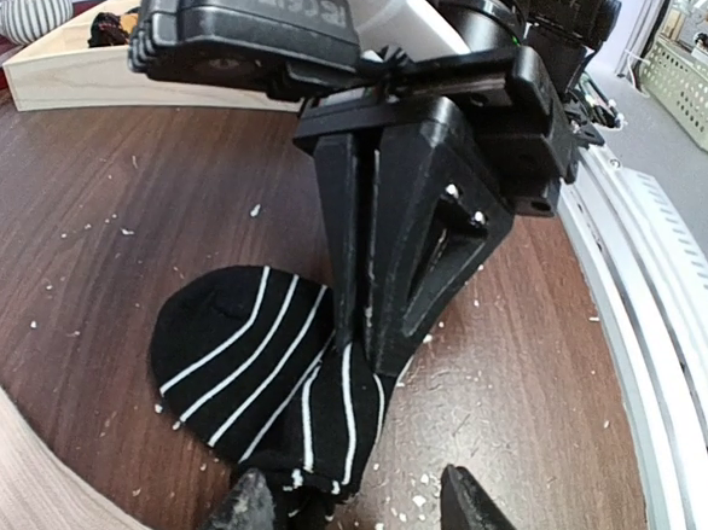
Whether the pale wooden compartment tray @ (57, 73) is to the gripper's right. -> No.
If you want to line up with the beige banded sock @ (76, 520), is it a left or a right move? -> left
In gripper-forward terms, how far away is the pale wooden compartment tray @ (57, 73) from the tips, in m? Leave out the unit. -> 0.22
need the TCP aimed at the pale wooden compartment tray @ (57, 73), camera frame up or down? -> up
